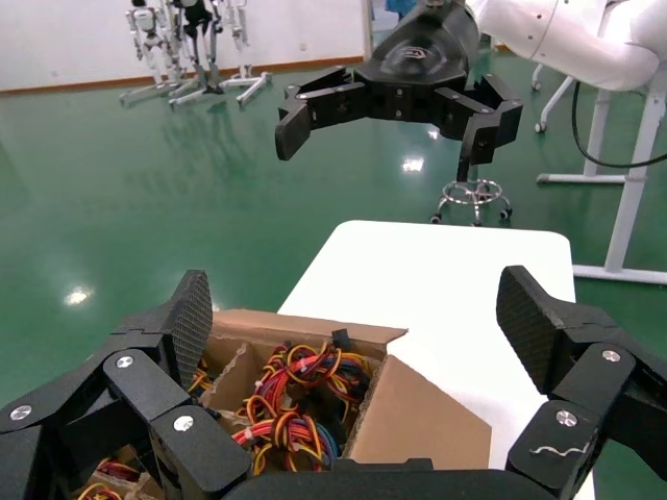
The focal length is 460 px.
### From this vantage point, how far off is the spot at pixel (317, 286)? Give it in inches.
38.2

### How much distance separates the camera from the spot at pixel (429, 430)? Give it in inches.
16.6

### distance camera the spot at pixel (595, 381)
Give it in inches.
3.8

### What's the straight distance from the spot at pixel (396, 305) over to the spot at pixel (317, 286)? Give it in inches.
7.0

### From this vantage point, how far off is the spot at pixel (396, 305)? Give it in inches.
35.2

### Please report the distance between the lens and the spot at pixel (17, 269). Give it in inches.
98.5

